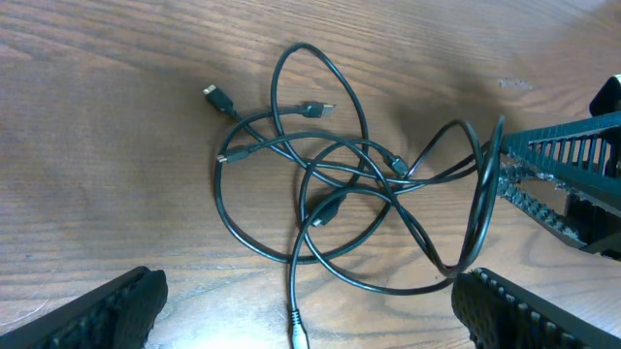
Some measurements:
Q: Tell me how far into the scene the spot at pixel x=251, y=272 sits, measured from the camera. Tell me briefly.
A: About 10.6 inches.
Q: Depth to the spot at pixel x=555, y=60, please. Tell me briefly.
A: Roughly 21.7 inches.
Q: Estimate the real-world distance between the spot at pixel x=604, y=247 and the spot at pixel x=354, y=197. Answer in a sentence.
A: I get 7.7 inches.
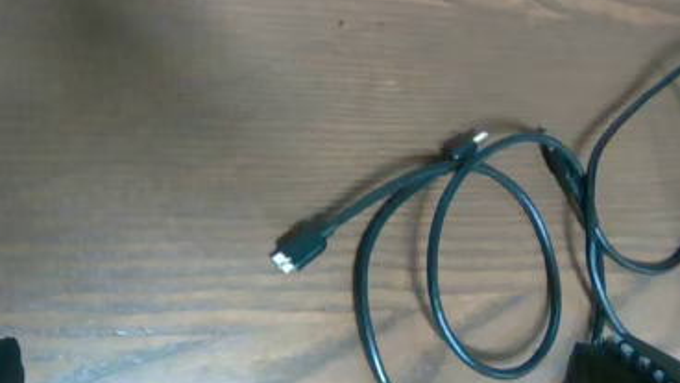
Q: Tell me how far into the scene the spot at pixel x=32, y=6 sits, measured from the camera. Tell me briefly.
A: About 10.3 inches.
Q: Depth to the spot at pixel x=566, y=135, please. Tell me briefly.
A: Roughly 15.9 inches.
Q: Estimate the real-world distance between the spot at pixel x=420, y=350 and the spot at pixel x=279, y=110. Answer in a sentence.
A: I get 5.8 inches.
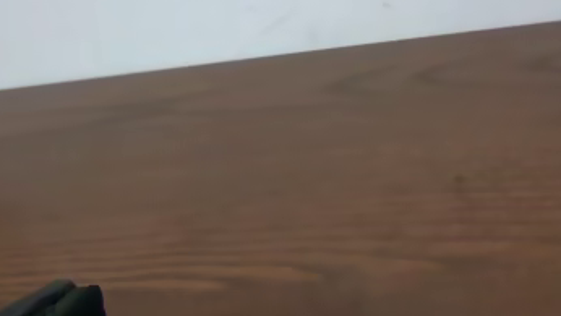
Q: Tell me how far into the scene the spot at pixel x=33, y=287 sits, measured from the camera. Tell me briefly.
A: About 14.7 inches.
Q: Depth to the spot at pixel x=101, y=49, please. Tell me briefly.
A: Roughly 25.1 inches.
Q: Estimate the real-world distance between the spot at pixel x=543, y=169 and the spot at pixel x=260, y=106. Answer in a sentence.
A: I get 10.7 inches.
